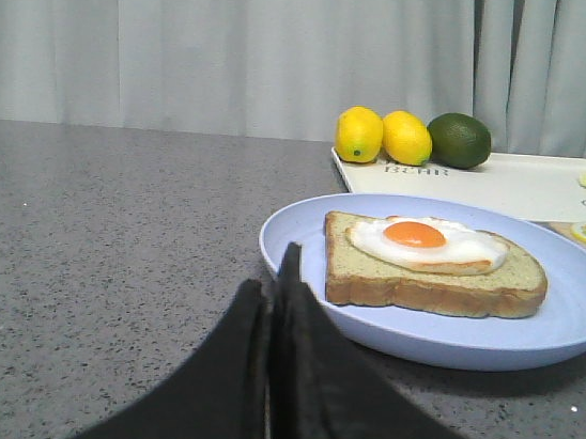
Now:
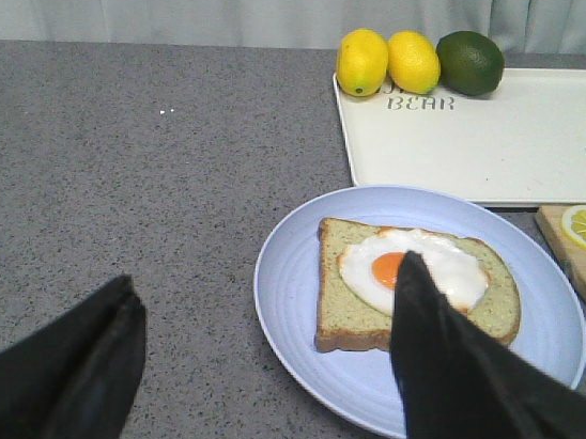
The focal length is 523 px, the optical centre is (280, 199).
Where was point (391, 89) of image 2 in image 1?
[387, 162]
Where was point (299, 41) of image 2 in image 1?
[299, 133]
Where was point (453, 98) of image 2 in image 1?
[446, 170]
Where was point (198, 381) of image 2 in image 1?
[193, 326]
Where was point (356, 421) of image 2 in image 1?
[379, 327]
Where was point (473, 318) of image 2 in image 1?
[496, 276]
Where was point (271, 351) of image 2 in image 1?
hidden
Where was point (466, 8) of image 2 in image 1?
[450, 109]
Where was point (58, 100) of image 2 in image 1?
[66, 153]
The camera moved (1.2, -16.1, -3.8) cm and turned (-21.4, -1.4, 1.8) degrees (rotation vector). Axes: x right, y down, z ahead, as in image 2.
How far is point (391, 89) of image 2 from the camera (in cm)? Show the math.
Match in image 1: (387, 162)
Lens distortion: small
With the camera's turn undone = (387, 162) rotated by (21.4, 1.4, -1.8) degrees = (408, -55)
Shift in y = -55 - 89 = -144 px
Pixels from centre = -55 - 199 = -254 px
Depth = (focal length × move down - pixels from centre × move ahead) / shift = (523 × (-16.1) - (-254) × (-3.8)) / (-144) = (-8420.3 - 965.2) / (-144) = -9385.5 / (-144) = 65.2 cm
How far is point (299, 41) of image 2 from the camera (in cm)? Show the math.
Match in image 1: (299, 133)
Lens distortion: small
With the camera's turn undone = (299, 133) rotated by (21.4, 1.4, -1.8) degrees = (310, -87)
Shift in y = -87 - 41 = -128 px
Pixels from centre = -87 - 199 = -286 px
Depth = (focal length × move down - pixels from centre × move ahead) / shift = (523 × (-16.1) - (-286) × (-3.8)) / (-128) = (-8420.3 - 1086.8) / (-128) = -9507.1 / (-128) = 74.3 cm
